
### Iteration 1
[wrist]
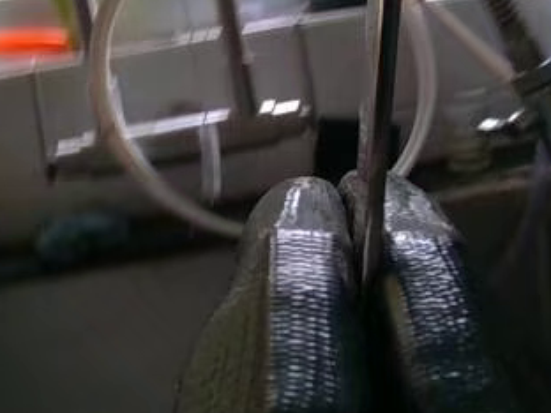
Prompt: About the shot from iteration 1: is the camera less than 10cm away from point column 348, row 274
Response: Yes


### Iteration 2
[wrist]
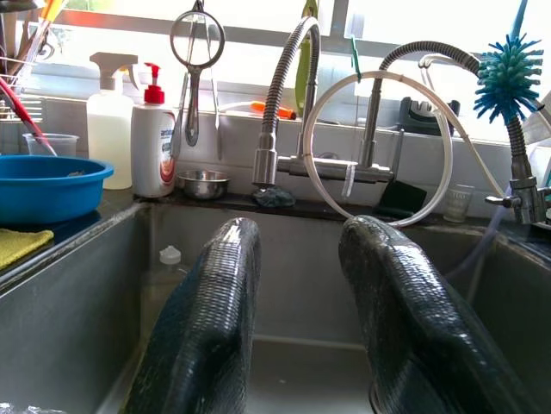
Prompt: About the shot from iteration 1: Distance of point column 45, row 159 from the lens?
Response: Around 51.0cm

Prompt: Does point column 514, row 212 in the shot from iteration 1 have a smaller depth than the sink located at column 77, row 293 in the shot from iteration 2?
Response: No

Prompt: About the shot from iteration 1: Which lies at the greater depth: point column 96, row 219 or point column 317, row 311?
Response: Point column 96, row 219

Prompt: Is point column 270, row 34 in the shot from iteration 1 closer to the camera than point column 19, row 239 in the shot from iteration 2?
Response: No

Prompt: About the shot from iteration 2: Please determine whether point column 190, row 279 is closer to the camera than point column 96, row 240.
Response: Yes

